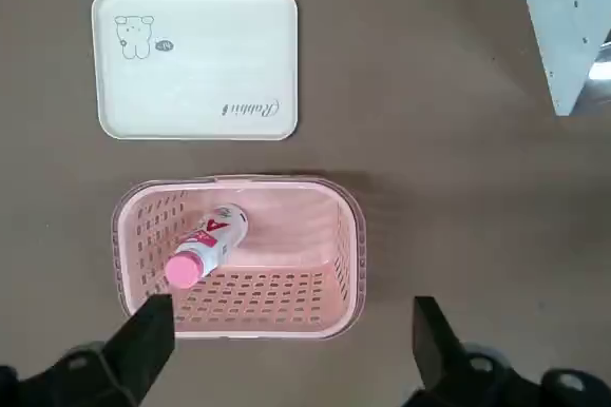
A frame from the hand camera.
Q: Along the line the hand is pointing, how far ahead of the fingertips does the bottle lie?
A: 32.1 cm
Q: What lateral correction lines the TCP up with the bottle?
A: left: 13.2 cm
